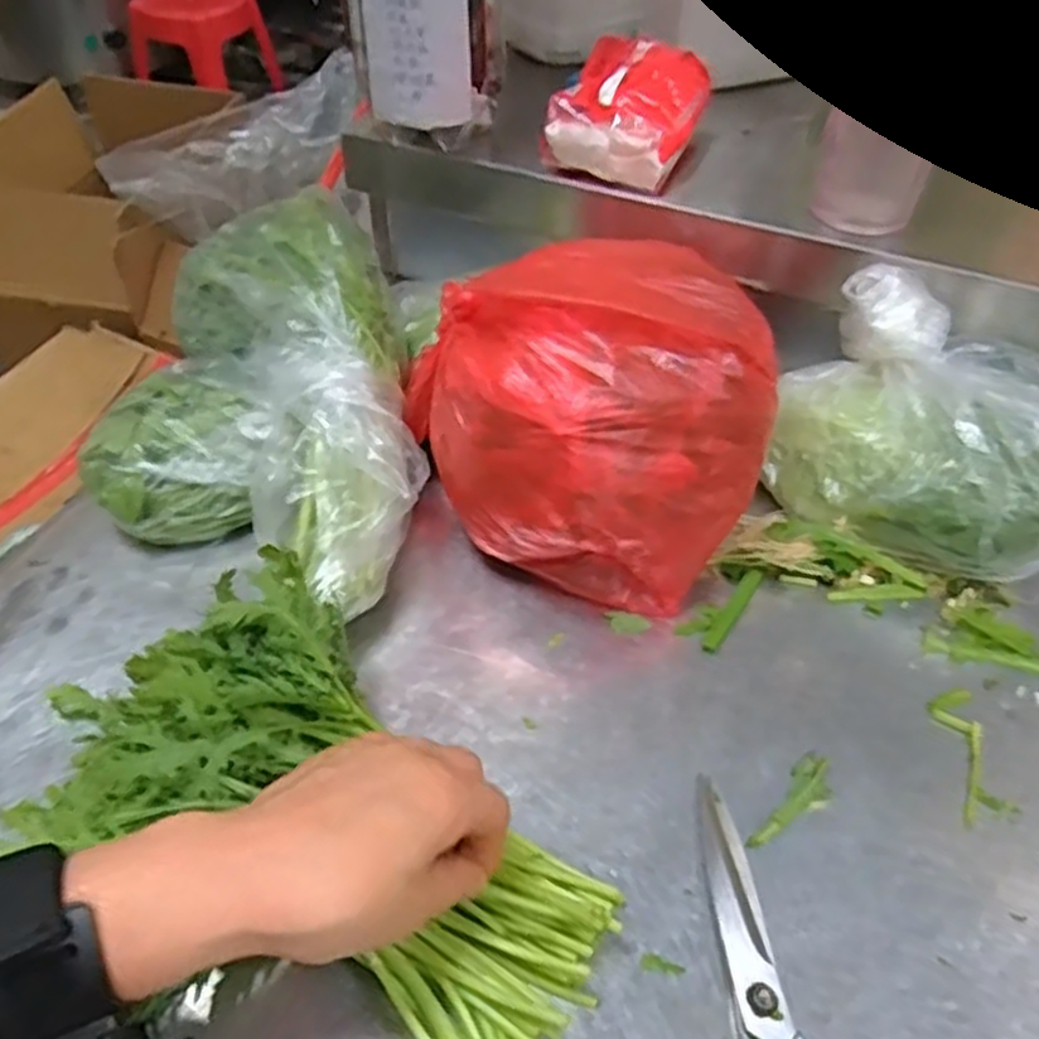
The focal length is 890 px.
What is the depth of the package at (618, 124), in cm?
59.7
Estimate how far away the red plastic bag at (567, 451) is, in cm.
51.4
